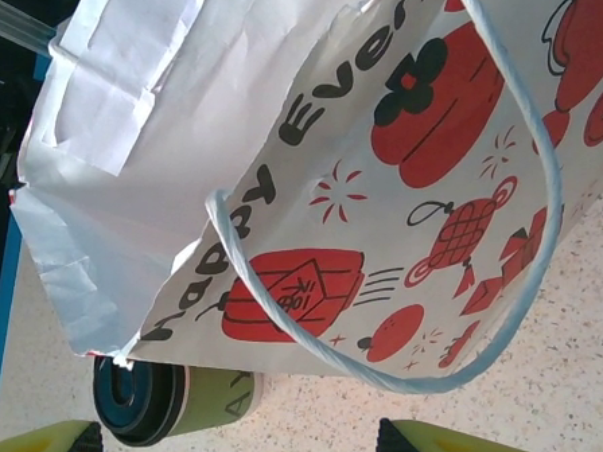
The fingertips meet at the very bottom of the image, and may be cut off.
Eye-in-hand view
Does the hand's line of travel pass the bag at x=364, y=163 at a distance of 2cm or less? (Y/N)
N.
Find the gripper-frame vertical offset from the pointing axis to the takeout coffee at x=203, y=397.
19.0cm down.
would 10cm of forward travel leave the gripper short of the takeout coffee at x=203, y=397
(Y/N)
Y.
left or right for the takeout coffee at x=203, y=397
Left.
